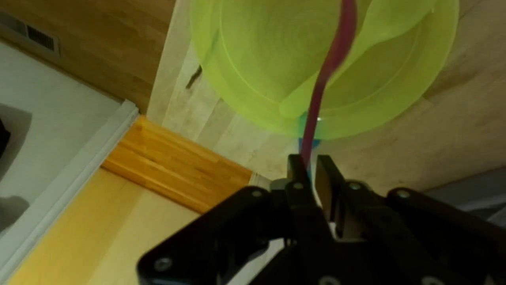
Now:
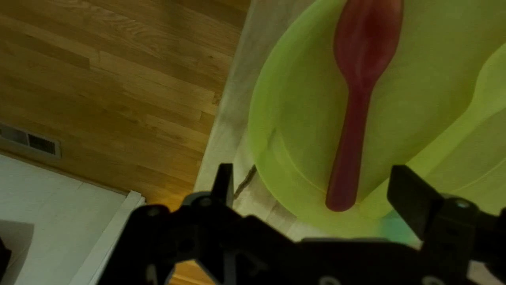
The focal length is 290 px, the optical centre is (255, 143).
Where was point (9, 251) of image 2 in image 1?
[8, 133]
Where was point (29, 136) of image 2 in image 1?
[28, 27]
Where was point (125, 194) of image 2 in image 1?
[119, 102]
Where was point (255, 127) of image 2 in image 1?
[201, 23]
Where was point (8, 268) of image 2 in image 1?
[8, 148]
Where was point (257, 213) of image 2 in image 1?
[206, 104]
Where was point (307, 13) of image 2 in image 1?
out of view
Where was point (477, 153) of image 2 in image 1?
[366, 75]
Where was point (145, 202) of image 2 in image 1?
[139, 113]
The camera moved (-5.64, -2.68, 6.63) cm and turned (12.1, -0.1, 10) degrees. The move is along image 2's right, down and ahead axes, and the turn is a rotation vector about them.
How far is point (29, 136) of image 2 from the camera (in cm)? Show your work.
Same point in image 1: (28, 27)
Lens distortion: small
Corrected for the turn = (28, 27) rotated by (-12.1, 0.1, -10) degrees = (28, 131)
Parallax in y = 131 − 136 = -5 px, too small to triangulate
Depth ≈ 150.0 cm
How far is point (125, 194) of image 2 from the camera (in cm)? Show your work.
Same point in image 1: (119, 102)
Lens distortion: small
Corrected for the turn = (119, 102) rotated by (-12.1, 0.1, -10) degrees = (120, 187)
Parallax in y = 187 − 194 = -7 px, too small to triangulate
Depth ≈ 166.9 cm
